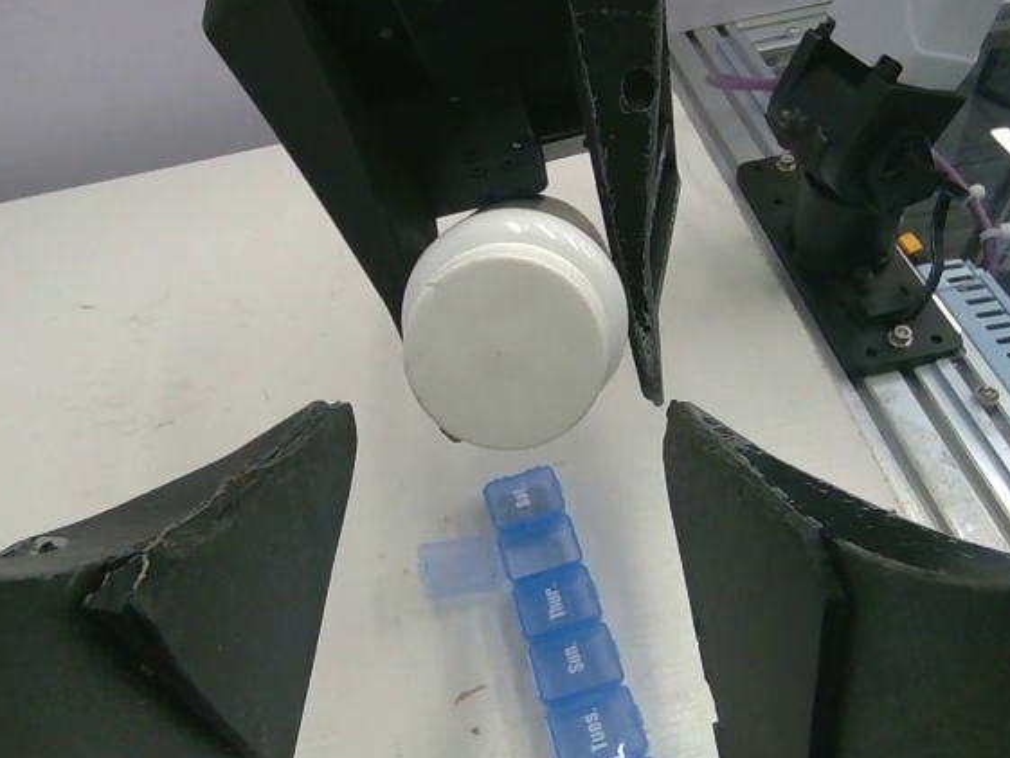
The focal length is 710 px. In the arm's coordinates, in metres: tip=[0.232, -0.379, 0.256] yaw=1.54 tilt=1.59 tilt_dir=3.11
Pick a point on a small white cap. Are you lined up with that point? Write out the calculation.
Small white cap: at (514, 299)
Spot straight below the gripper: (505, 420)
Gap right in the image ≈ 0.007 m
Gap up in the image ≈ 0.004 m
Image right, in the arm's axes = (cos(yaw), sin(yaw)) = (cos(1.54), sin(1.54)) = (0.031, 1.000)
Image up, in the arm's axes = (-sin(yaw), cos(yaw)) = (-1.000, 0.031)
Move = gap right × image right + gap up × image up = 0.007 × (0.031, 1.000) + 0.004 × (-1.000, 0.031) = (-0.004, 0.007) m
New position = tip + move = (0.232, -0.379) + (-0.004, 0.007) = (0.228, -0.372) m
Length of the move = √((-0.004)² + 0.007²) = 0.008 m
Lined up (within 0.02 m)? 0.008 < 0.02, so yes
